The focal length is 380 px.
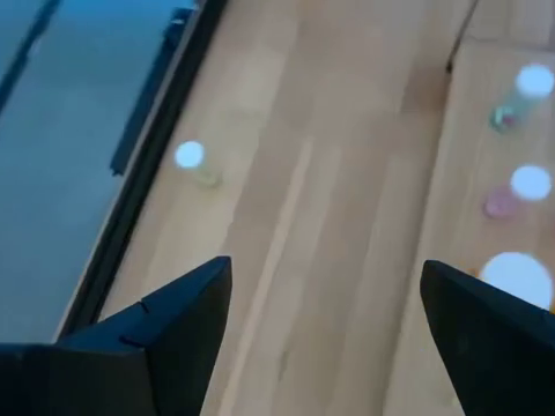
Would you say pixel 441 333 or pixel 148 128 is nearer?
pixel 441 333

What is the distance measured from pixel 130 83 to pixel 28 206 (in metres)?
0.579

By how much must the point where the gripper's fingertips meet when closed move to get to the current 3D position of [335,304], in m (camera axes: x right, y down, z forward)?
(0.041, 0.072, 0.246)

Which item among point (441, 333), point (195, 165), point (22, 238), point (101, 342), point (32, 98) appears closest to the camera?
point (101, 342)

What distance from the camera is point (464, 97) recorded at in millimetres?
353

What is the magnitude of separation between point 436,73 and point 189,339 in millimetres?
432

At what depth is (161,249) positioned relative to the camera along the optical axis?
394 mm

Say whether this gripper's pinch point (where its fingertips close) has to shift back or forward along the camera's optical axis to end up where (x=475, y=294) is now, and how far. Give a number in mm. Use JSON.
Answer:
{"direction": "back", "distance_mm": 32}

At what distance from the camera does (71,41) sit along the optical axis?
1.557 meters

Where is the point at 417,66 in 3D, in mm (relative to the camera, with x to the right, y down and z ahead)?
(160, -161, 419)

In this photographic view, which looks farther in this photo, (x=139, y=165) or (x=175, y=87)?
(x=175, y=87)

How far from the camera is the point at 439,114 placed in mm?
398

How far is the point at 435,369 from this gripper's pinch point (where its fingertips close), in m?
0.237

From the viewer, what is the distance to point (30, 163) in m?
1.407

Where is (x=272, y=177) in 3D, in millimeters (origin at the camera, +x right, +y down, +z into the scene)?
(-5, -33, 402)

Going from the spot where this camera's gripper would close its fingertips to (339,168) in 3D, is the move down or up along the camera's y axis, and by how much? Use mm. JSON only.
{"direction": "up", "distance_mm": 62}

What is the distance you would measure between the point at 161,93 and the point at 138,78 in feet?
3.834

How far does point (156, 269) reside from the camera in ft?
1.274

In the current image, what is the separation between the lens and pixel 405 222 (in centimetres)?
36.9

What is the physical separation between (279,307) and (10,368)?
336mm

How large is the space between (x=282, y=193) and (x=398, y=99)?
0.166 metres

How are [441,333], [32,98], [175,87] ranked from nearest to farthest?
1. [441,333]
2. [175,87]
3. [32,98]

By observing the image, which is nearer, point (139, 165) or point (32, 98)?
point (139, 165)

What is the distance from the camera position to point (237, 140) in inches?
16.54

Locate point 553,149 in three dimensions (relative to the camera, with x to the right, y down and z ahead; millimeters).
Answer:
(251, -53, 327)

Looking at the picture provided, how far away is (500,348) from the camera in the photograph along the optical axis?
0.068 m

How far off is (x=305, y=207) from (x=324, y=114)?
0.358 feet
